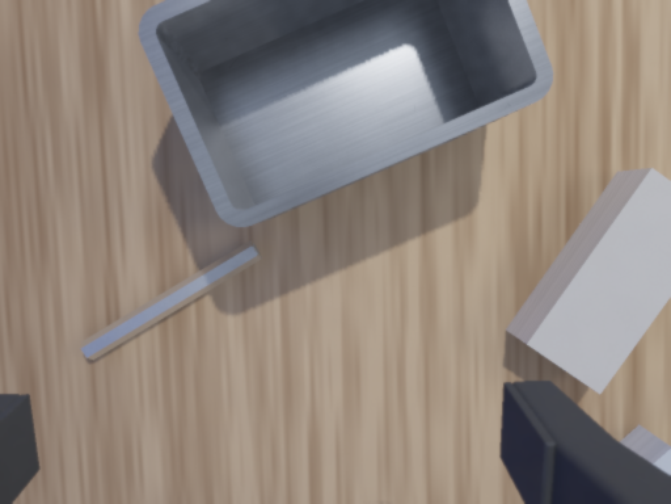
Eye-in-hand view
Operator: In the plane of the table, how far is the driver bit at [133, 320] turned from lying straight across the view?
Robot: 31°
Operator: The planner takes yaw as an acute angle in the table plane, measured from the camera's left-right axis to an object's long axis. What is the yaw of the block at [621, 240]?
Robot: 56°
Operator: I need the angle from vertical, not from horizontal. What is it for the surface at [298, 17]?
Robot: 0°
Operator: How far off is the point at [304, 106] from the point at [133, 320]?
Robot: 3.9 inches
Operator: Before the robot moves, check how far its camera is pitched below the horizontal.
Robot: 85°
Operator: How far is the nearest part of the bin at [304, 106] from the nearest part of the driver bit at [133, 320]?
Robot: 0.3 inches
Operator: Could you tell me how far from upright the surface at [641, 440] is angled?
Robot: 0°
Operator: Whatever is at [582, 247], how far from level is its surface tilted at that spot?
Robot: 90°
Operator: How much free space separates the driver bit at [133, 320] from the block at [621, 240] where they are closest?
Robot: 3.8 inches
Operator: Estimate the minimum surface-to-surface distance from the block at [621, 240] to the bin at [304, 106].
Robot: 2.0 inches
